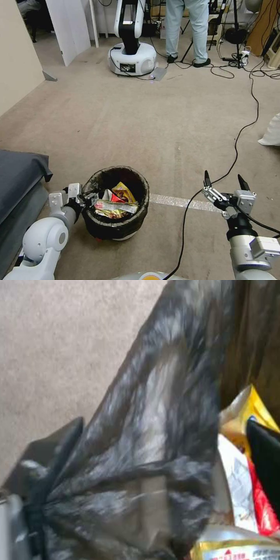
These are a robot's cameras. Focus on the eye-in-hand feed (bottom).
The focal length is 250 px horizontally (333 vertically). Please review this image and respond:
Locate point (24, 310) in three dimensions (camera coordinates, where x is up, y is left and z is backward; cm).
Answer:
(13.4, 18.8, -40.6)

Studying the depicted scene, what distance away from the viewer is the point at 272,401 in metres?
0.245

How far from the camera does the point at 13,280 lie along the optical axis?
42.3 cm

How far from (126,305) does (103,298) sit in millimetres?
40

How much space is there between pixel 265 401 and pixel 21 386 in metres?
0.320

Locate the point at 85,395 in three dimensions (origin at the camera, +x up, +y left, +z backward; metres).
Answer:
(0.027, 0.083, -0.377)

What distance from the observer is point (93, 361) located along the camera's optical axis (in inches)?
15.75

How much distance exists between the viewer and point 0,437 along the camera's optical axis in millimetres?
332

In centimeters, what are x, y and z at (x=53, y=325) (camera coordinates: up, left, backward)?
(11.5, 14.1, -40.7)

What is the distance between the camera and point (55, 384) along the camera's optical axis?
37.3 cm

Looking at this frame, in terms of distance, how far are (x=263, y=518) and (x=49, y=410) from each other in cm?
29.2

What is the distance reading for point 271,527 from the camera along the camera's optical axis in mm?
184

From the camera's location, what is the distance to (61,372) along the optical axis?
38.2 centimetres

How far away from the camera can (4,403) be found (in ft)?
1.144

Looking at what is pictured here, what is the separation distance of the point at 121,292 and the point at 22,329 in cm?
17.9

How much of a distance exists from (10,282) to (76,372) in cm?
17.0

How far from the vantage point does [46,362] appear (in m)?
0.383

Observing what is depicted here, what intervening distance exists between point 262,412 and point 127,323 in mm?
267
